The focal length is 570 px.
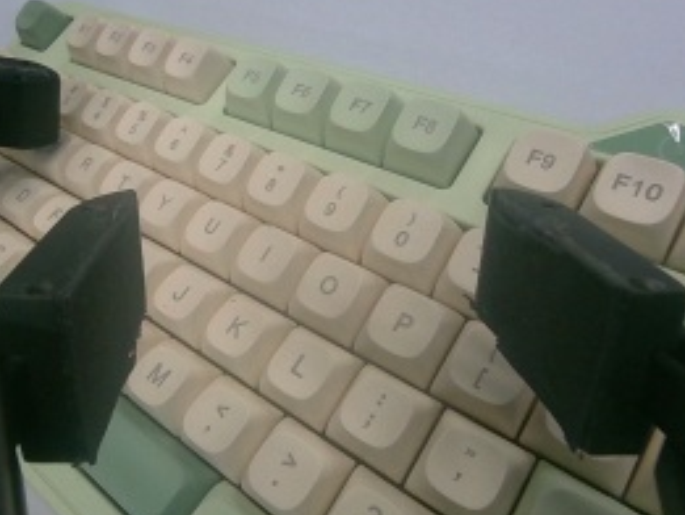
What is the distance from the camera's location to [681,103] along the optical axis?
0.572ft

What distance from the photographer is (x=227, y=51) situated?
0.177 meters

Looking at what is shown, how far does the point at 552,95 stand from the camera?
0.186m

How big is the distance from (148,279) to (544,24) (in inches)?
6.23

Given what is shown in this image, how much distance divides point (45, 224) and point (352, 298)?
0.098 meters

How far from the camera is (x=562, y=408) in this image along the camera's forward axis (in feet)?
0.257

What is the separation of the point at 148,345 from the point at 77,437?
2.54 inches

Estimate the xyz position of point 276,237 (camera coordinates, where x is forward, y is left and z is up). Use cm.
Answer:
(13.8, 1.6, 0.5)

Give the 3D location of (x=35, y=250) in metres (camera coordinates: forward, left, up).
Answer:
(0.076, 0.044, 0.001)

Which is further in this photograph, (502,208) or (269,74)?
(269,74)

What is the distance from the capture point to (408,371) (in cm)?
11.9

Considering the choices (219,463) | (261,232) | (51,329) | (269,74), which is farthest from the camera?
(269,74)

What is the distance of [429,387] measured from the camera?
4.65 inches

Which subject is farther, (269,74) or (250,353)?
(269,74)

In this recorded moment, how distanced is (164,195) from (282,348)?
0.060m

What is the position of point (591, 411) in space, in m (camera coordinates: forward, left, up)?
(0.073, -0.029, -0.018)

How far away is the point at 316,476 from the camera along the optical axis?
4.34 inches

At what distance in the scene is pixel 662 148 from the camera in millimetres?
131

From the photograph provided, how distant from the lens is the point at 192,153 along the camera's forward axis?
157mm

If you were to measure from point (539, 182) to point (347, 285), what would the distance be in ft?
0.151

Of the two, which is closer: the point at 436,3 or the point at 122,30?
the point at 122,30

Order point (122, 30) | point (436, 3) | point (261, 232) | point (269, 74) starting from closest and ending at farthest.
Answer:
1. point (261, 232)
2. point (269, 74)
3. point (122, 30)
4. point (436, 3)

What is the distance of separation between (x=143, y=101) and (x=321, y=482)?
0.441 ft
